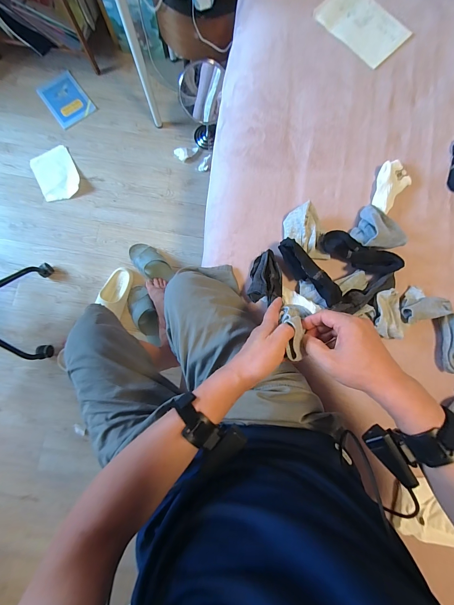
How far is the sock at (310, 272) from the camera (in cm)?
54.8
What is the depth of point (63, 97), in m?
1.250
